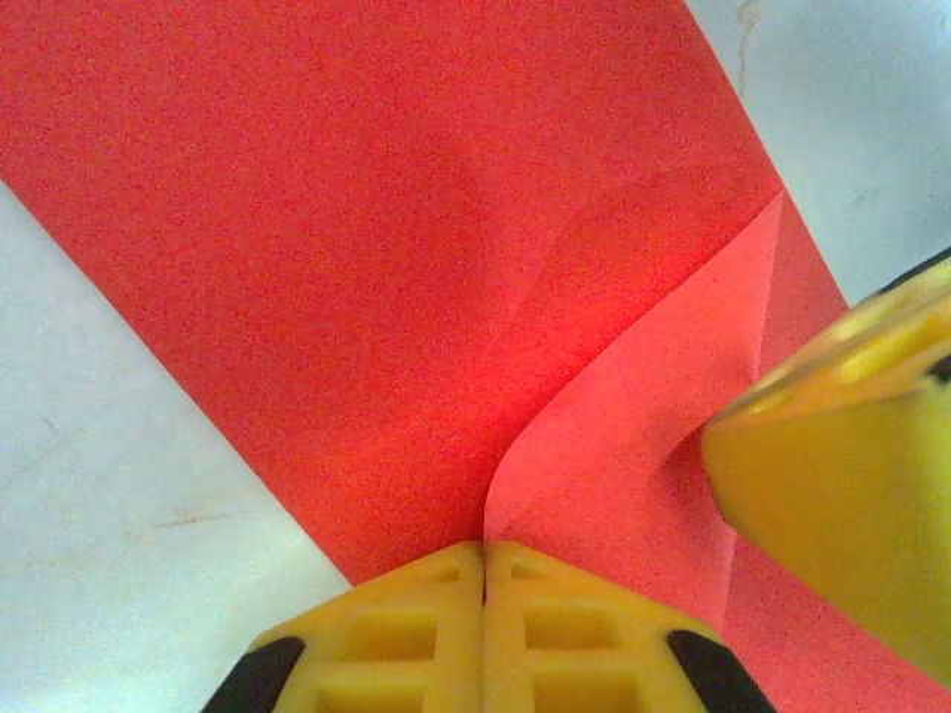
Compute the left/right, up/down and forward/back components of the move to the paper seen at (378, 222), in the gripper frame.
1.6 cm left; 5.2 cm up; 1.8 cm forward

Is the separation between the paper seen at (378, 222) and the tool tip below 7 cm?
Yes

